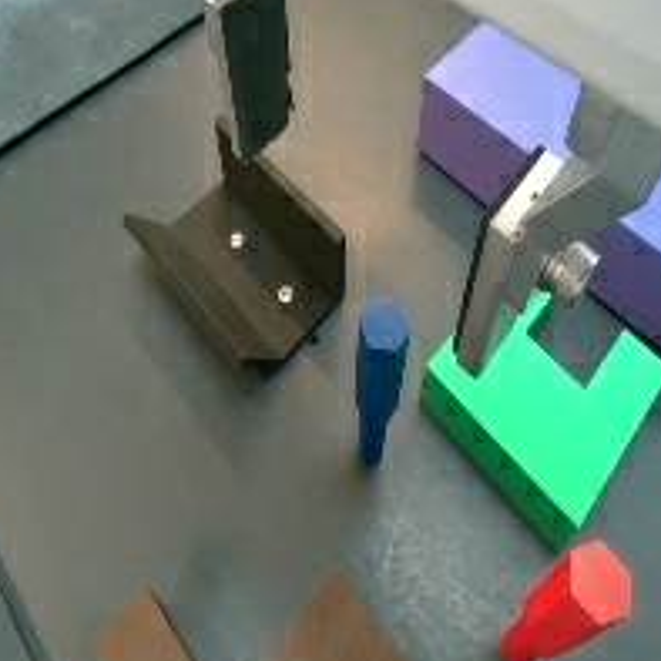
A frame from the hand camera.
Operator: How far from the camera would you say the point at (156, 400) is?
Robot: Approx. 323 mm
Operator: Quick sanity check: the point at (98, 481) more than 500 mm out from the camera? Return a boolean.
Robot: False
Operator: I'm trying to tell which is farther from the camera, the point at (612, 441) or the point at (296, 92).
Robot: The point at (296, 92)
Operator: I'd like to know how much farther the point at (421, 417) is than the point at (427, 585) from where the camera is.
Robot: Approx. 42 mm
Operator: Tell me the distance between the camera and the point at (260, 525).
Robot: Approx. 290 mm
